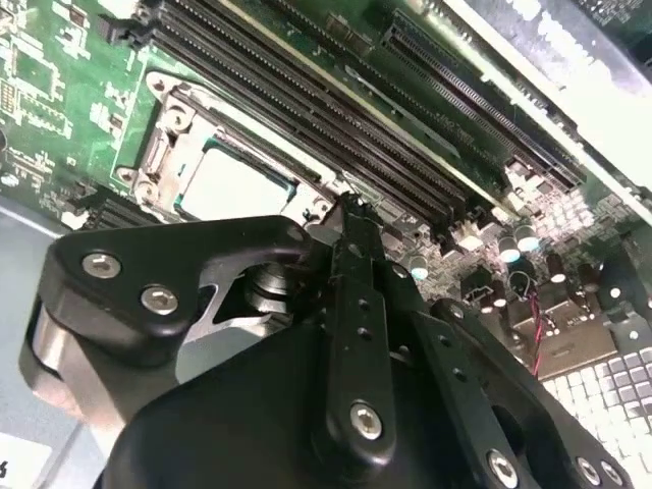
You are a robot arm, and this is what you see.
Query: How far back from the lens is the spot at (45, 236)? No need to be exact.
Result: Approx. 9 in
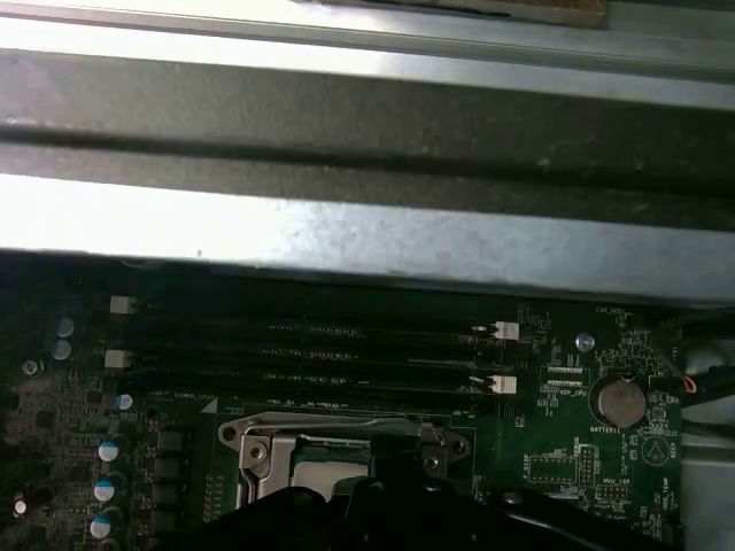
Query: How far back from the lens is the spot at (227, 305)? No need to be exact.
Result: Approx. 7 in
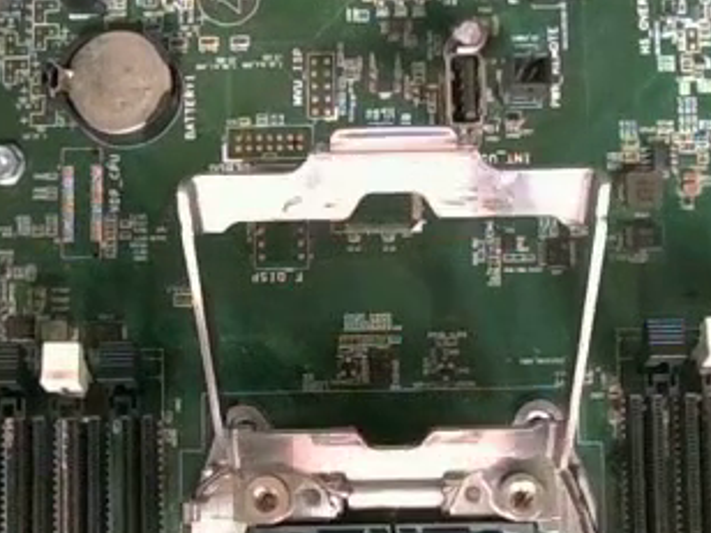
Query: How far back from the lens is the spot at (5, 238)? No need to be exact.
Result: Approx. 7 in
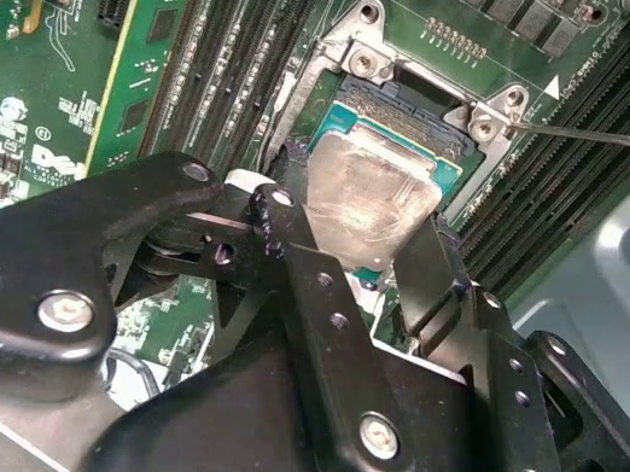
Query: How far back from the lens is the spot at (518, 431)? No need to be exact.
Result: Approx. 3 in
